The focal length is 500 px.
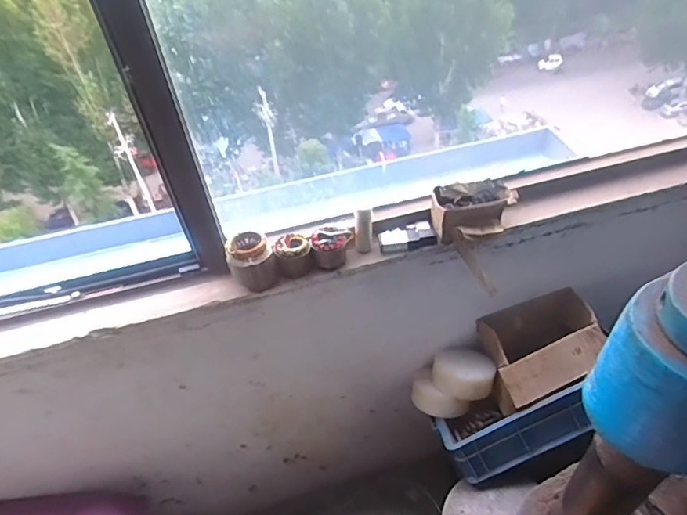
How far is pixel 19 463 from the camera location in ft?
3.681

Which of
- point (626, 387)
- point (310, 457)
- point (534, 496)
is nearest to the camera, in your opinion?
point (626, 387)

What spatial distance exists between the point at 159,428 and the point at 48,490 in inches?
12.95

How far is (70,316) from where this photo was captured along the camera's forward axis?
0.955 meters

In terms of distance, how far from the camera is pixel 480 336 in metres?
1.229

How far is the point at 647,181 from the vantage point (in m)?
1.135

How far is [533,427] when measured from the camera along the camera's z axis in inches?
40.14

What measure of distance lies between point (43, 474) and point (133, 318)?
1.869 ft

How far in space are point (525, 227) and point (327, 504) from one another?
1096 mm

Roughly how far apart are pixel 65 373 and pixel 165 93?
1.915ft

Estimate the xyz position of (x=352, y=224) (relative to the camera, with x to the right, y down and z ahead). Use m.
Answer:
(0.022, -0.061, 1.037)

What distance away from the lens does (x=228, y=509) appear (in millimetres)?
1473

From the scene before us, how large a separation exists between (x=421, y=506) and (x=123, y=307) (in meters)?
1.109

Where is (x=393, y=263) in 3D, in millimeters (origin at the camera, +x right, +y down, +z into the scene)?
(106, 19, 1036)

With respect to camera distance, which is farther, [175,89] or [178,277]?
[178,277]

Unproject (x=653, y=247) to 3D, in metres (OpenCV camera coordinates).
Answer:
(0.774, -0.018, 1.226)

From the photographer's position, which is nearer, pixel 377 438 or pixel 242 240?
pixel 242 240

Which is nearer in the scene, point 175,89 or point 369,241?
point 175,89

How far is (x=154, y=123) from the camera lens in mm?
827

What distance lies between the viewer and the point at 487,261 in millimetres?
1092

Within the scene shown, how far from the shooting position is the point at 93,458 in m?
1.184

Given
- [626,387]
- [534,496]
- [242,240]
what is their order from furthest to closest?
[242,240]
[534,496]
[626,387]

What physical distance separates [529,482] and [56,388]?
1.045 m
